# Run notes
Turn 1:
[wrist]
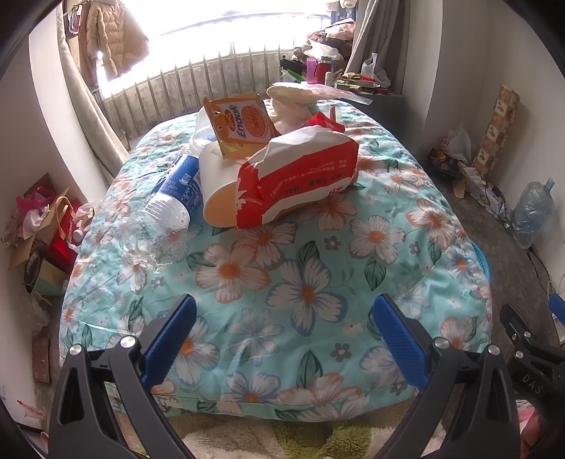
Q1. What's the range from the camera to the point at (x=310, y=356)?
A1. 15.7 cm

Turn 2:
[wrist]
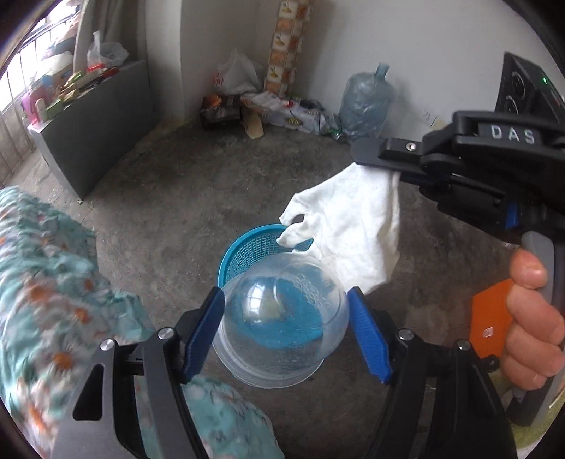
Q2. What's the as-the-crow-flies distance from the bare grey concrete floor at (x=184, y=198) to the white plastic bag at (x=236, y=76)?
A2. 71.9 cm

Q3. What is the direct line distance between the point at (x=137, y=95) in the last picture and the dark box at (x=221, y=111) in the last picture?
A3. 41.0 cm

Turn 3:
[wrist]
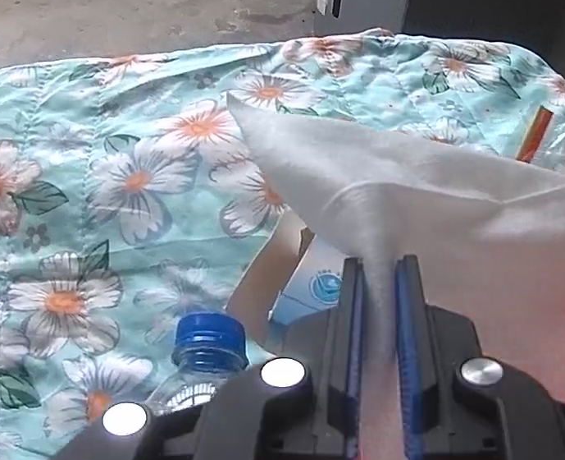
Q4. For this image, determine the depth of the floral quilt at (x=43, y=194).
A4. 27.5 cm

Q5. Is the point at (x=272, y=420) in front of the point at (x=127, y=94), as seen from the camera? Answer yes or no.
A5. Yes

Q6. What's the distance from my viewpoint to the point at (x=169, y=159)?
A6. 28.8 cm

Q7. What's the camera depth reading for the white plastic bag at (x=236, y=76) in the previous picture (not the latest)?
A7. 86.8 cm

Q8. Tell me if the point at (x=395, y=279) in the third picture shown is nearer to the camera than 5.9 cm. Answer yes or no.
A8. No

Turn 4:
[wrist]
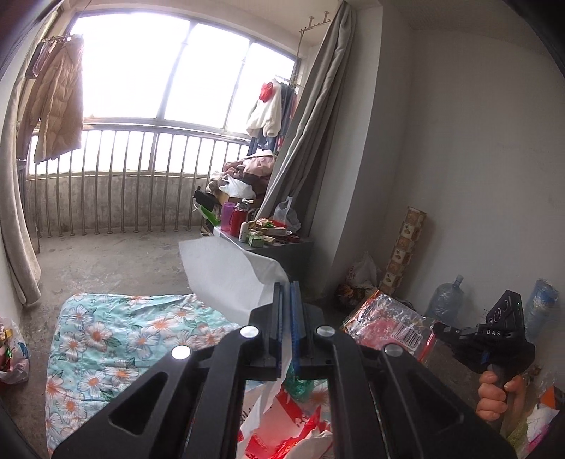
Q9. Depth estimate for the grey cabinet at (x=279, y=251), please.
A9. 118.0 cm

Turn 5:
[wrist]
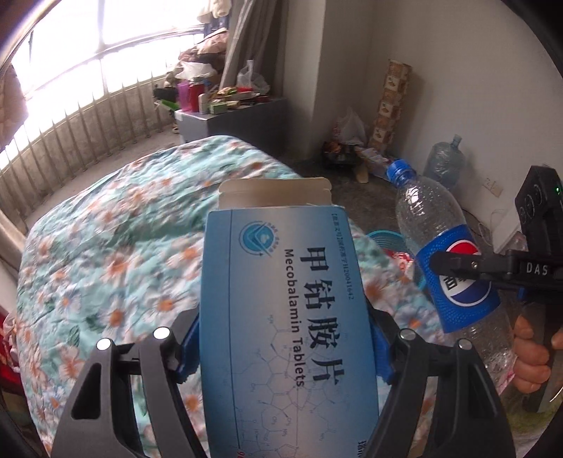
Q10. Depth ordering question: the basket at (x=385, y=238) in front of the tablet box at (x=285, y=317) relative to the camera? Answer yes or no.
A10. No

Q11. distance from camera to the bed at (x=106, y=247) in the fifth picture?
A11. 22.4 cm

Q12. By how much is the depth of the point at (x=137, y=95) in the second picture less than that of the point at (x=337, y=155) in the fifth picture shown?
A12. 55.0 cm

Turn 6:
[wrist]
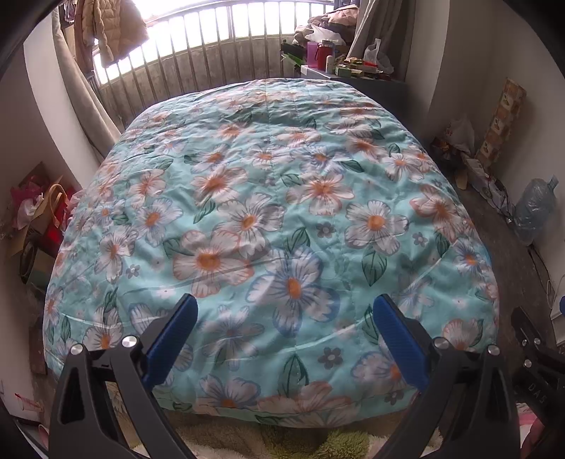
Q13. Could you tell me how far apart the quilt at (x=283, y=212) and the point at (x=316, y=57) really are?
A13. 112.6 cm

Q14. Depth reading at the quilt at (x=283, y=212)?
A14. 20.3 cm

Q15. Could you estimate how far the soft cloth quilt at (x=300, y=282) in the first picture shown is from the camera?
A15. 19.4 cm

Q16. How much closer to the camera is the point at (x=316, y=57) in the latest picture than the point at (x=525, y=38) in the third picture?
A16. 23.6 cm

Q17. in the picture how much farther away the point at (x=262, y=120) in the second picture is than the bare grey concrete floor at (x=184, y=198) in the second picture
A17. 23.9 cm

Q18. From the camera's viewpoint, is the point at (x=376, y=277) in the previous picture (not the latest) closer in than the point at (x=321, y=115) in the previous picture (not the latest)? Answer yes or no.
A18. Yes

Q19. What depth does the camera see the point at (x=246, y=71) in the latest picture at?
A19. 164.3 cm

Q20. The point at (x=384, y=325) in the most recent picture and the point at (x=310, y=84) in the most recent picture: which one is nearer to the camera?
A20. The point at (x=384, y=325) in the most recent picture

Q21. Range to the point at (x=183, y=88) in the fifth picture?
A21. 80.2 cm

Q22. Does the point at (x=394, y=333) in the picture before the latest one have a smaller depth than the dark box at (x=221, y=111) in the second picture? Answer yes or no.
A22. Yes

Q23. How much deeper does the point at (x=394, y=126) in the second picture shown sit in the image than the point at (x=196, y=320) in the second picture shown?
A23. 96.5 cm

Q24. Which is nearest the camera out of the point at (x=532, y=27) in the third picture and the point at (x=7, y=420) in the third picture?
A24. The point at (x=7, y=420) in the third picture

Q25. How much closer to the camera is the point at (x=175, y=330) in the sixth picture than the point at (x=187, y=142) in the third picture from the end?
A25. 170.4 cm

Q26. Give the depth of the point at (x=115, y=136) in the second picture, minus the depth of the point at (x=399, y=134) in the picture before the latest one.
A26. -62.6 cm

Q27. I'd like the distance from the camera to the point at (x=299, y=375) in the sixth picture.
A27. 13.1 cm

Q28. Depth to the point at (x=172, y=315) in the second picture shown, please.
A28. 51.6 cm

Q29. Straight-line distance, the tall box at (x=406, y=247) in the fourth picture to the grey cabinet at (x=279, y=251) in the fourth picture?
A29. 89.5 cm

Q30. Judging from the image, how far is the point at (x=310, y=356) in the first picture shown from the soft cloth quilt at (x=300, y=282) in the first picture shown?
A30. 6.7 cm

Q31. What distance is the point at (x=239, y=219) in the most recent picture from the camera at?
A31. 19.8 cm

